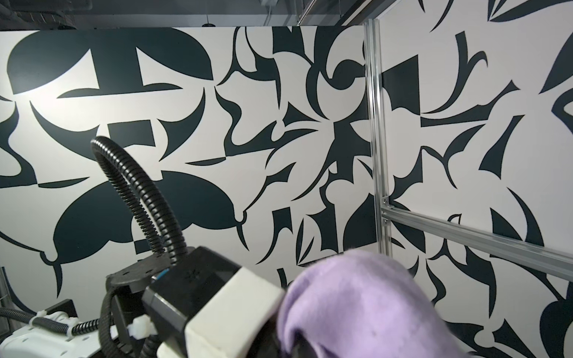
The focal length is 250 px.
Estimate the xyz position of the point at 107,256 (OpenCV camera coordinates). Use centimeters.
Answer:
(-44.7, 18.2, 61.6)

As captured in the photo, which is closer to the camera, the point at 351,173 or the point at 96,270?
the point at 96,270

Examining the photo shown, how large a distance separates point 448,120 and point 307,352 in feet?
2.07

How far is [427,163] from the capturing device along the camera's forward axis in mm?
633

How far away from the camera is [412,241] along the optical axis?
28.37 inches

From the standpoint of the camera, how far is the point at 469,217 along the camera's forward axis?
54.6 centimetres

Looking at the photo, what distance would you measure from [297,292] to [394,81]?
747mm

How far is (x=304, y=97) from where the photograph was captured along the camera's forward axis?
0.72 meters

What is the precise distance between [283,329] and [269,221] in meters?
0.65

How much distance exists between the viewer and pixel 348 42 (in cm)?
75.0

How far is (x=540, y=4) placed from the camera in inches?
15.49

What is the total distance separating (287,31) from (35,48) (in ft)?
1.88

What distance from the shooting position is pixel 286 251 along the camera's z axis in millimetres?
748

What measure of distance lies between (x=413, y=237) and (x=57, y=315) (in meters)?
0.78

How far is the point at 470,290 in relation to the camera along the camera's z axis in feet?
1.87

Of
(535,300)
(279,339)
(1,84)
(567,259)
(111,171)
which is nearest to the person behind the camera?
(279,339)

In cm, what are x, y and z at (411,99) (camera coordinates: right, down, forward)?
(32.6, -19.3, 65.6)

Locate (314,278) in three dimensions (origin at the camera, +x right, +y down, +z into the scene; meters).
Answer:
(0.009, 0.031, 0.082)

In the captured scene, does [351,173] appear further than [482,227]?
Yes

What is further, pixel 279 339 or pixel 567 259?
pixel 567 259

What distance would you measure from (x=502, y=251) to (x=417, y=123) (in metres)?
0.33

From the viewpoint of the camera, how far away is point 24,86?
549 mm

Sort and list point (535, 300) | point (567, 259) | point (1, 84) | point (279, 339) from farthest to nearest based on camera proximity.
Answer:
point (1, 84) → point (535, 300) → point (567, 259) → point (279, 339)
